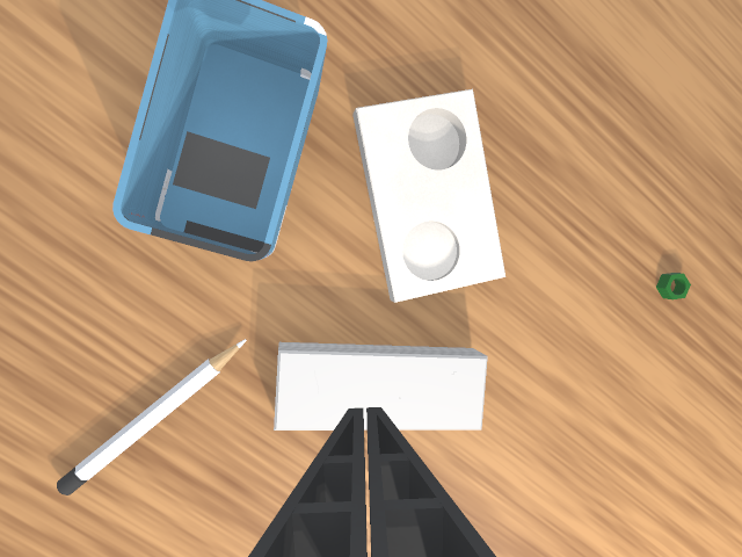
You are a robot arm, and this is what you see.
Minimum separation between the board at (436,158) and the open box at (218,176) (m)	0.017
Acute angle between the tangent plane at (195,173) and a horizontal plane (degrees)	0
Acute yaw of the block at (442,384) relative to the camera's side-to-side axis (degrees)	4
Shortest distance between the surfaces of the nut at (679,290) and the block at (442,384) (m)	0.104
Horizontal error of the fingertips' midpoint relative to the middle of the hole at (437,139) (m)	0.105
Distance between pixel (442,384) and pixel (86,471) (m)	0.154
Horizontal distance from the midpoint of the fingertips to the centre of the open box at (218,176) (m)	0.096
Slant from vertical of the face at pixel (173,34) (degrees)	1
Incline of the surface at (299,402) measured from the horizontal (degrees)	0
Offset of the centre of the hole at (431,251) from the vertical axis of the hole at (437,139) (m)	0.050
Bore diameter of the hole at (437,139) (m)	0.027
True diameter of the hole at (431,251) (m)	0.027
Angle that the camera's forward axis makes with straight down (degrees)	11
